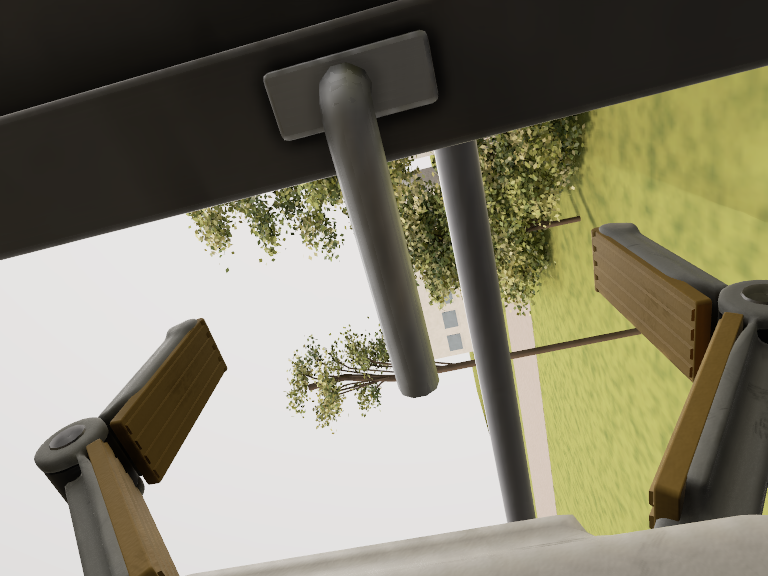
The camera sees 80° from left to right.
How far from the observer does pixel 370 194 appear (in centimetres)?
15.5

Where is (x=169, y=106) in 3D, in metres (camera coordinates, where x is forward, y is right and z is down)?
(0.201, -0.094, -0.080)

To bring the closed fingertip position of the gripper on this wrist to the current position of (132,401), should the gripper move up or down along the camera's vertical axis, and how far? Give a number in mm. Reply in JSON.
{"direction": "down", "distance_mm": 27}

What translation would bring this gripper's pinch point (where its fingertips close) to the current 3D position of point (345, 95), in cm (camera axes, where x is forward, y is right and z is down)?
(-2.7, -1.7, -6.7)

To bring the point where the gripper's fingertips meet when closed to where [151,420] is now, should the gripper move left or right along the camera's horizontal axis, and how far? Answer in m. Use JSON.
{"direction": "left", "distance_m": 0.072}

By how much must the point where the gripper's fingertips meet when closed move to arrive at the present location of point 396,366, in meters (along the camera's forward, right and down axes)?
(0.015, 0.001, 0.027)

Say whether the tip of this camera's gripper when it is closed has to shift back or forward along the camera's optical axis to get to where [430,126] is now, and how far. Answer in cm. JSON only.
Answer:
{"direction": "forward", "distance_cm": 3.1}

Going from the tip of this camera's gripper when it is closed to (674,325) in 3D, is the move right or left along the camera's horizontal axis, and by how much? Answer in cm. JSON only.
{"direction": "right", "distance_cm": 7.0}

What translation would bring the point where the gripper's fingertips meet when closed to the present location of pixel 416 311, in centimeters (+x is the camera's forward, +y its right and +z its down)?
(0.5, 0.8, 0.4)

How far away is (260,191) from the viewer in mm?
218

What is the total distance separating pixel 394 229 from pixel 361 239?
12mm

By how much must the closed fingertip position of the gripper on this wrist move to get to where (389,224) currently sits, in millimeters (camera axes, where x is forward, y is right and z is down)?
(-11, -2, -28)

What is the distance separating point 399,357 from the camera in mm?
183

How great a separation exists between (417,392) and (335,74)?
124mm

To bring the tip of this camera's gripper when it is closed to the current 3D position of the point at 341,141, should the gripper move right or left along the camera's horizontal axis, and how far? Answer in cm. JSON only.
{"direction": "left", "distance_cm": 1.8}

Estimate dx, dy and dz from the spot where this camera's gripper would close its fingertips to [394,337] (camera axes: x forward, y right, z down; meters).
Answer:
(0.007, 0.000, 0.014)

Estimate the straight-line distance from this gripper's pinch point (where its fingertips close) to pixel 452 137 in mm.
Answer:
85

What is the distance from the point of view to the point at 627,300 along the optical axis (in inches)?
5.57

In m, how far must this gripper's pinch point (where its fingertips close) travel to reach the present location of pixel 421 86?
0.091
